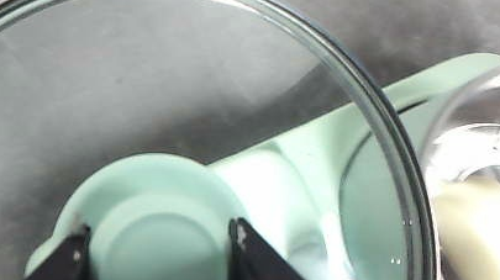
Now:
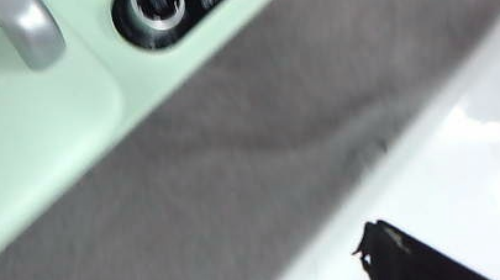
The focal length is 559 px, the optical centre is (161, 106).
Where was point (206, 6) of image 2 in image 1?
out of view
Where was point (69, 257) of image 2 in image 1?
out of view
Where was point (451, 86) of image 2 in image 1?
out of view
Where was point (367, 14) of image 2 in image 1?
out of view
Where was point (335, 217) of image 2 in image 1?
out of view
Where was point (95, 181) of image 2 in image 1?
out of view
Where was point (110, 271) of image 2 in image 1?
out of view
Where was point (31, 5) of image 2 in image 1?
out of view
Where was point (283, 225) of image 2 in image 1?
out of view
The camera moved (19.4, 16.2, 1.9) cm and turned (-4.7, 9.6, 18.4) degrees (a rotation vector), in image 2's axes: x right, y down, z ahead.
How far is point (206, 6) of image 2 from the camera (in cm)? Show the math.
In image 1: out of view, so can't triangulate
Estimated depth: about 35.6 cm
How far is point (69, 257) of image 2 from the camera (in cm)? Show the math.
In image 1: out of view, so can't triangulate
Estimated depth: about 37.0 cm
